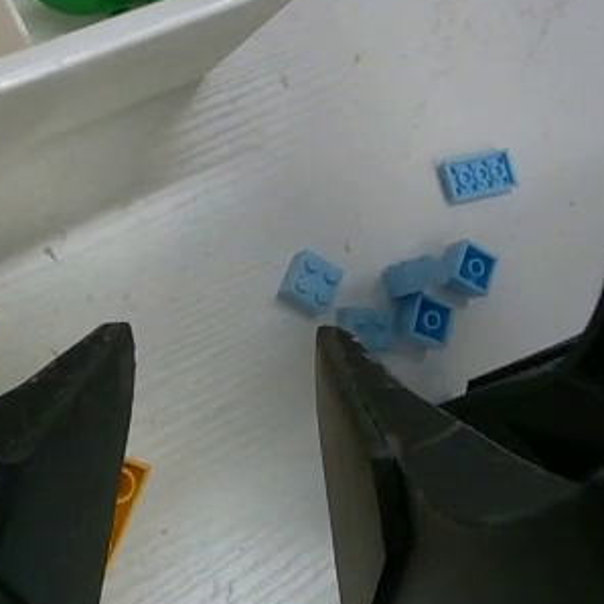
From the image, the width of the square blue brick at pixel x=426, y=317 is estimated at 0.8 in.
Measured point to point, the small blue brick at pixel x=479, y=175 and the square blue brick at pixel x=426, y=317 are 2.5 in apart.
From where the picture was taken, the small blue brick at pixel x=479, y=175 is about 12.1 in away.
